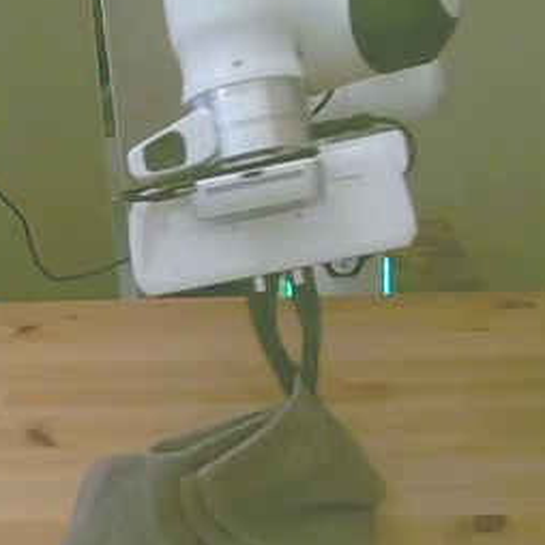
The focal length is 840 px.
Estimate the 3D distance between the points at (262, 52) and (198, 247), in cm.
13.7
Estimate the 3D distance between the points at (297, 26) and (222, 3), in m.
0.078
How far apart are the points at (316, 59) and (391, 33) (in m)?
0.061
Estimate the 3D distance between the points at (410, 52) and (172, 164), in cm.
18.4
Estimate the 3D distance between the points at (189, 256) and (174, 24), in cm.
15.6
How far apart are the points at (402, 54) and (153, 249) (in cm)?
22.0
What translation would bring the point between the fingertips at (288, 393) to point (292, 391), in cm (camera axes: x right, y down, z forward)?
0.2, -0.2, -1.2
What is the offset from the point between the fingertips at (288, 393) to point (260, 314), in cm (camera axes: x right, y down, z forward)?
-2.1, -5.7, -1.5
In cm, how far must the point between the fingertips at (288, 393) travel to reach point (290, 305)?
6.6
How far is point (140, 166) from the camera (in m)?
0.581
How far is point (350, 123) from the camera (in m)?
0.586
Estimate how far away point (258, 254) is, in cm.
59.1
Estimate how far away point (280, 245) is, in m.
0.588
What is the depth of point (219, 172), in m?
0.588
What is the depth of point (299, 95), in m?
0.579
